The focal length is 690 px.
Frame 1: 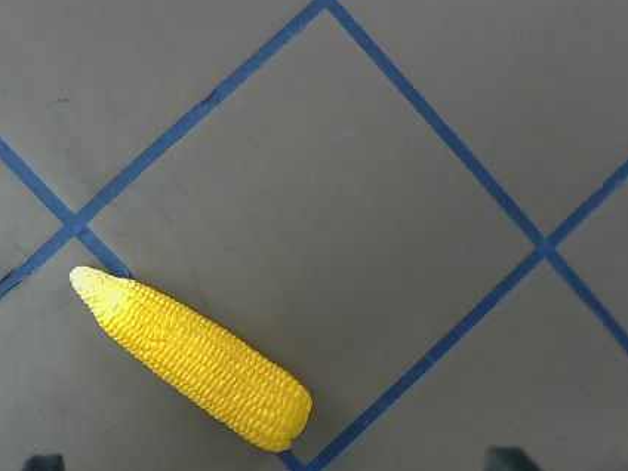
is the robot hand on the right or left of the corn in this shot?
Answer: right
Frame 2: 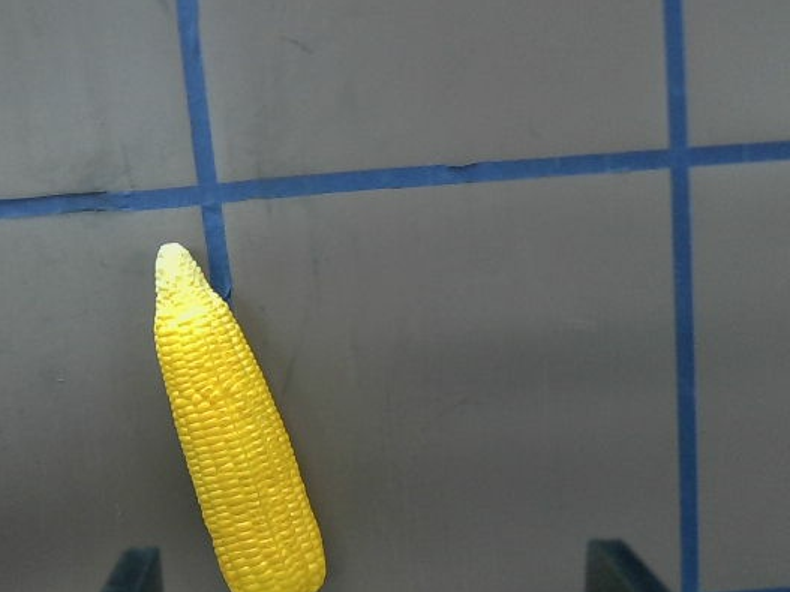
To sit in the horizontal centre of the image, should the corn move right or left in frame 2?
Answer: right
